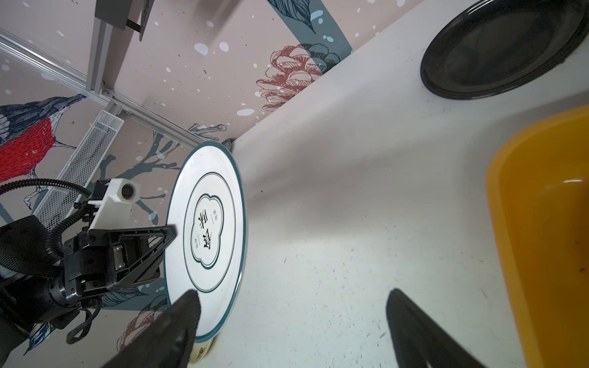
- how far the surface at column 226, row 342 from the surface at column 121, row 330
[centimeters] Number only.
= 37.7
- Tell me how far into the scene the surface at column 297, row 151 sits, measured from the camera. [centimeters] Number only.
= 47.7
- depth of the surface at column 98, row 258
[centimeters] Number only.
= 24.4
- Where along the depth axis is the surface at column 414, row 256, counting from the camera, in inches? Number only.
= 9.4
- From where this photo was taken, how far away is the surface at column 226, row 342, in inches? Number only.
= 16.1
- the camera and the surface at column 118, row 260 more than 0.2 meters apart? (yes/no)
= Yes.
